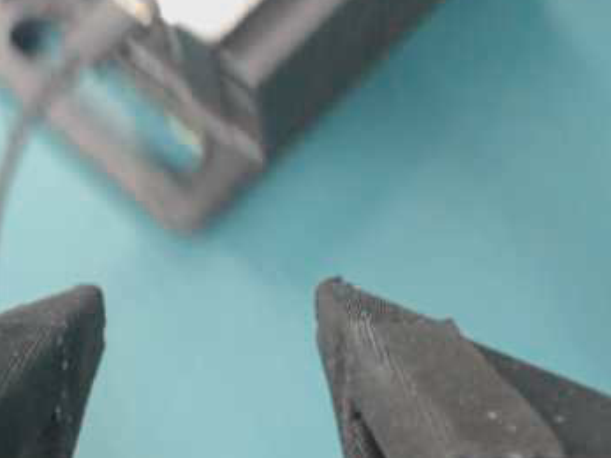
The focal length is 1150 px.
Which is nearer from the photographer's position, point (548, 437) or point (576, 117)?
point (548, 437)

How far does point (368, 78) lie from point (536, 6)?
51 millimetres

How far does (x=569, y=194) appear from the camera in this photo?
0.306 m

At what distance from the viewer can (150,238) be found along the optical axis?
31.0cm

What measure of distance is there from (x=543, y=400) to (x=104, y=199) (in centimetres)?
23.0

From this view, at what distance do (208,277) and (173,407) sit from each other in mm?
37

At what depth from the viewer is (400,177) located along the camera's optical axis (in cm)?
31.2

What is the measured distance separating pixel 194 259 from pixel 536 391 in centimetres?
21.1

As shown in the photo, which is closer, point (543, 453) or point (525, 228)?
point (543, 453)

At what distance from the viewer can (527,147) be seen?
1.025 feet

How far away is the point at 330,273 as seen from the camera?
30.2 centimetres

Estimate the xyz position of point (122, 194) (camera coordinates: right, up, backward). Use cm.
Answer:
(-5.1, 1.0, -31.6)

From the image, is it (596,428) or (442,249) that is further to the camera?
(442,249)

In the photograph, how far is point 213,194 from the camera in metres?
0.306

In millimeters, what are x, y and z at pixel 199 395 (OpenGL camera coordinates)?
(-27, -43, -290)

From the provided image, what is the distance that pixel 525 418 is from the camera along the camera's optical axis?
95mm

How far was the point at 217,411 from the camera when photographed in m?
0.288

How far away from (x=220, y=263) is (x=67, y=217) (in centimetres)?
4.6

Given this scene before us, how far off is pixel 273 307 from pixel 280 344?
0.034ft

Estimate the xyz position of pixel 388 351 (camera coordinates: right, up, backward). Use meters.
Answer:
(0.008, -0.012, -0.115)

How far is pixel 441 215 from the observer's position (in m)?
0.306
